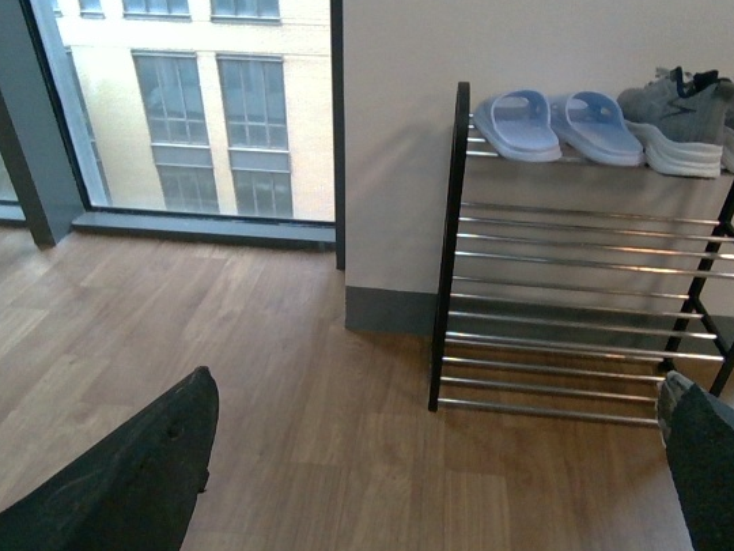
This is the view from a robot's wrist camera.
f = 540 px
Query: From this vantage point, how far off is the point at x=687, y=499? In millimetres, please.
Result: about 88 millimetres
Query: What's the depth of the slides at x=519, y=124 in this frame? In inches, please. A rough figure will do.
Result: about 30 inches
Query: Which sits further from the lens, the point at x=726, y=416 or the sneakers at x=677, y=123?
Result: the sneakers at x=677, y=123
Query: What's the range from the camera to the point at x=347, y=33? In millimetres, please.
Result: about 835 millimetres
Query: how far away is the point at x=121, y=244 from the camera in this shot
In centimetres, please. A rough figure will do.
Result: about 154 centimetres
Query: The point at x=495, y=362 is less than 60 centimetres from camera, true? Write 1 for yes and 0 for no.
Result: 0
